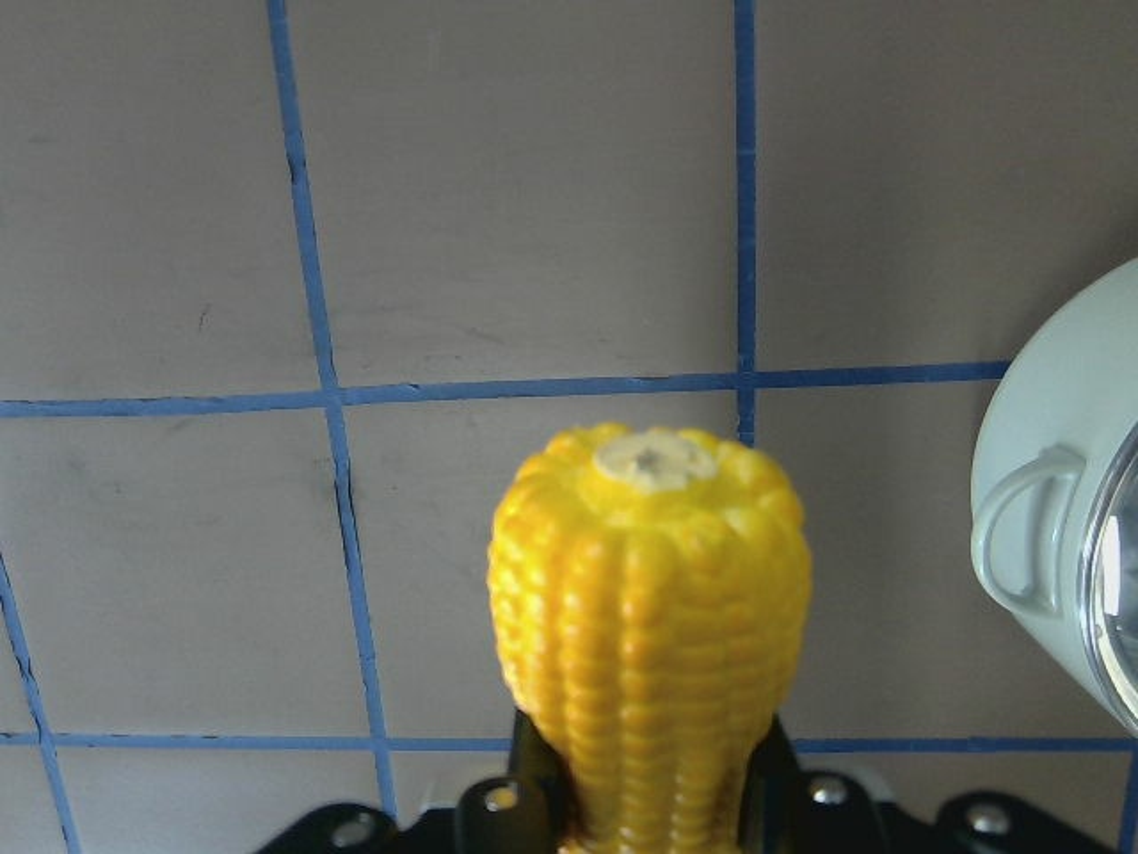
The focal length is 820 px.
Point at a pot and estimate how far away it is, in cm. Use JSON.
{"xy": [1057, 445], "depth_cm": 35.4}
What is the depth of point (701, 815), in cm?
12.7
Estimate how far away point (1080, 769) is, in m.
0.508
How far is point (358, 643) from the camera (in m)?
0.529
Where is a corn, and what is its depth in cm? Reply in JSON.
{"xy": [649, 577], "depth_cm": 10.7}
